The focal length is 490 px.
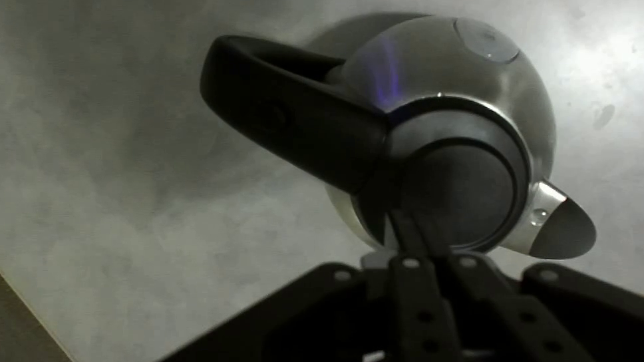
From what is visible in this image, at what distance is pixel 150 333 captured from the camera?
589 millimetres

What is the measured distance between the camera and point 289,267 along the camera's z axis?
0.516 meters

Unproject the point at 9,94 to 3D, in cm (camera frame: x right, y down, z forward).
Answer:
(-33.7, -9.3, 53.2)

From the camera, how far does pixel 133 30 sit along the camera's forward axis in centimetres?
47.5

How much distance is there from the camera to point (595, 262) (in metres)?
0.447

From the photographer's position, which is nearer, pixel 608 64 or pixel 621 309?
pixel 621 309

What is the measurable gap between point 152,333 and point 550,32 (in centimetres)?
53.1

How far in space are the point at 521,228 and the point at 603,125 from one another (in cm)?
22.4

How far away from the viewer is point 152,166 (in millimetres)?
516

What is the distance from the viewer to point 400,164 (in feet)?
0.733

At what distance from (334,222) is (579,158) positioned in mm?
230

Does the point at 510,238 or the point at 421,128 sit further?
the point at 510,238

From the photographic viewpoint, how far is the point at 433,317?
0.317ft

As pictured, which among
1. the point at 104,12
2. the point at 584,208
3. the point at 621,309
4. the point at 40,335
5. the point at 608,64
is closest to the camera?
the point at 621,309

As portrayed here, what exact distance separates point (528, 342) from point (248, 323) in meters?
0.055

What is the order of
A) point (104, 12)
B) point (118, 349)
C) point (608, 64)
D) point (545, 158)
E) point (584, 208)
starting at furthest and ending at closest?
point (118, 349) > point (104, 12) > point (584, 208) > point (608, 64) > point (545, 158)

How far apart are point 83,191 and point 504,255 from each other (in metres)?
0.453

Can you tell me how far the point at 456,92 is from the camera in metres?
0.224

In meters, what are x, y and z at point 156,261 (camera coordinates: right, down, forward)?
(-0.187, 0.091, 0.553)

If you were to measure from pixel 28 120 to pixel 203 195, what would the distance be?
213 millimetres

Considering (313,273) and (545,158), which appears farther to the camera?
(545,158)

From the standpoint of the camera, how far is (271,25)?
0.442m

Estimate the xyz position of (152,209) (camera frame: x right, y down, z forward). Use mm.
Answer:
(-185, 31, 532)
